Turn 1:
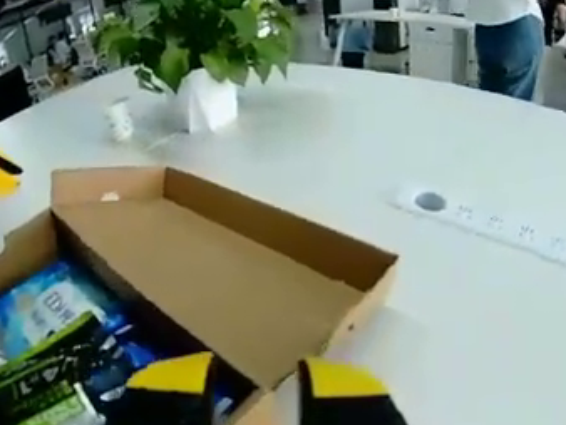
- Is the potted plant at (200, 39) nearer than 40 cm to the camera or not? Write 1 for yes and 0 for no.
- 0
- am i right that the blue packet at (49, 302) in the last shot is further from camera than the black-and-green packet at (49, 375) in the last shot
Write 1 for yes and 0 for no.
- 1
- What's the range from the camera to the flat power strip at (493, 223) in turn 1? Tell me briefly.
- Somewhere near 36 cm.
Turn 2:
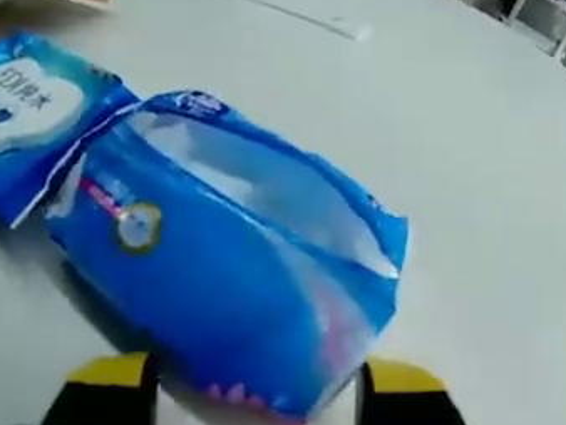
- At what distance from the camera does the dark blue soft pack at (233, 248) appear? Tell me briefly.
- The dark blue soft pack at (233, 248) sits about 10 cm away.
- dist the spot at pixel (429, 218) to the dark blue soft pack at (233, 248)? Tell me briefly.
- Somewhere around 15 cm.
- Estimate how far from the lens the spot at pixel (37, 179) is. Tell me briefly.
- It's about 13 cm away.
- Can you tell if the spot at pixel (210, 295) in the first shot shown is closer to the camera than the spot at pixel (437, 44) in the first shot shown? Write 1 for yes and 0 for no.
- 1
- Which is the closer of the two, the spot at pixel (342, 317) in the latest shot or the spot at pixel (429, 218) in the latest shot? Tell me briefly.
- The spot at pixel (342, 317) in the latest shot is closer to the camera.
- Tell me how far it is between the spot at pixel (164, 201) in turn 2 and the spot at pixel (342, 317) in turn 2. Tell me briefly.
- Approximately 7 cm.
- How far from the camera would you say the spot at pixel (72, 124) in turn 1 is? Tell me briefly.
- Roughly 86 cm.
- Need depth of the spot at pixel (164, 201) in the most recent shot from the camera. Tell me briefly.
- Its depth is about 11 cm.
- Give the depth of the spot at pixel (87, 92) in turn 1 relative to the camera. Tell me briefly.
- I'd estimate 121 cm.
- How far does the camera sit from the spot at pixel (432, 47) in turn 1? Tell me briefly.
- Depth: 255 cm.
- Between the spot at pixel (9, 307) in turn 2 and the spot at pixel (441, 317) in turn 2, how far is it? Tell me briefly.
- approx 21 cm
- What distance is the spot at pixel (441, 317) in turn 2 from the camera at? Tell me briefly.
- Around 17 cm.
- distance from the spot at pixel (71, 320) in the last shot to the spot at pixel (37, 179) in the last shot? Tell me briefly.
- Just about 6 cm.
